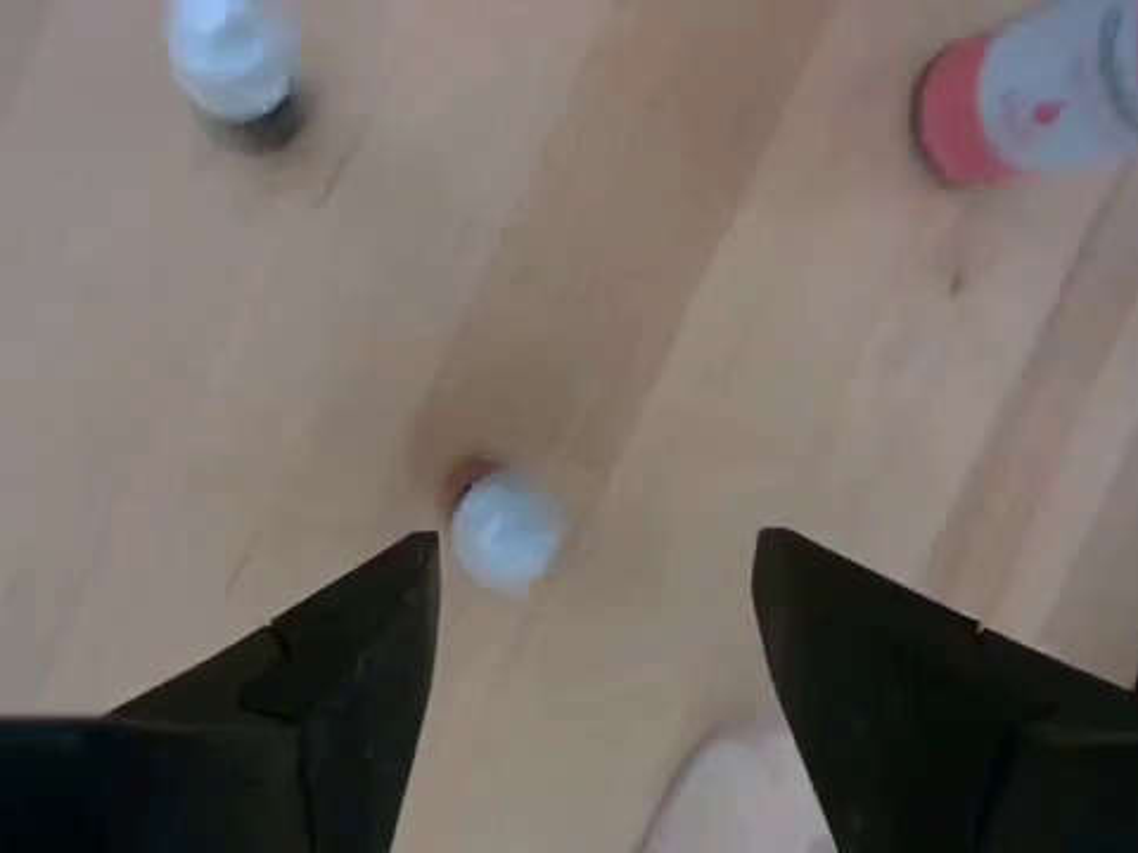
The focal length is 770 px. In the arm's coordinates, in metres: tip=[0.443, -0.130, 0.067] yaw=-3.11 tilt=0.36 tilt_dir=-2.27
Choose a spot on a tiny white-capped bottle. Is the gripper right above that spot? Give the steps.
Tiny white-capped bottle: at (508, 534)
Where the gripper would land: (555, 530)
Offset right in the picture: about -0.008 m
Offset up in the picture: about 0.000 m
Picture right, in the arm's axes = (cos(yaw), sin(yaw)) = (cos(-3.11), sin(-3.11)) = (-1.000, -0.032)
Picture up, in the arm's axes = (-sin(yaw), cos(yaw)) = (0.032, -1.000)
Move = offset right * picture right + offset up * picture up = -0.008 * (-1.000, -0.032) + 0.000 * (0.032, -1.000) = (0.008, 0.000) m
New position = tip + move = (0.443, -0.130) + (0.008, 0.000) = (0.451, -0.130) m
Distance to move = sqrt(0.008^2 + 0.000^2) = 0.008 m
Lined up (within 0.02 m)? 0.008 < 0.02, so yes
